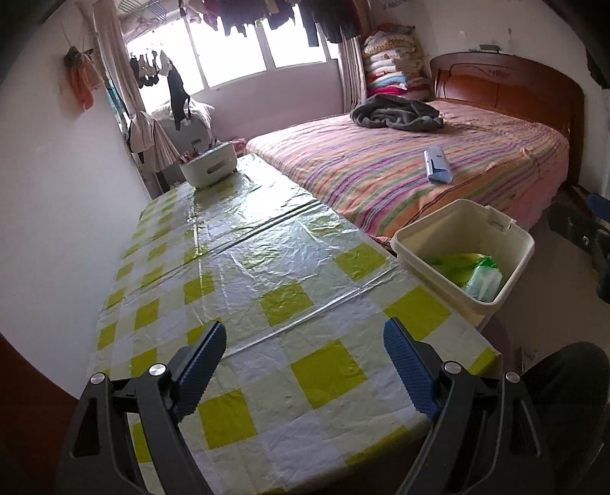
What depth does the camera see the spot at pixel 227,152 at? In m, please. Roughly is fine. 0.74
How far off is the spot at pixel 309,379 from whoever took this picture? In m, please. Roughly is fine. 0.20
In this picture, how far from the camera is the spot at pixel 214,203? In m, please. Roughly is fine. 0.61
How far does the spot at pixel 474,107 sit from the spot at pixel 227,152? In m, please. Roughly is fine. 2.12
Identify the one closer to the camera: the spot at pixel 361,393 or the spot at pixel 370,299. spot at pixel 361,393
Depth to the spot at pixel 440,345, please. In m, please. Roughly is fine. 0.19
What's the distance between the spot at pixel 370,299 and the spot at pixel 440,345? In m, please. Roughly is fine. 0.10
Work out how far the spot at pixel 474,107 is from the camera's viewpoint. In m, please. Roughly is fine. 1.33
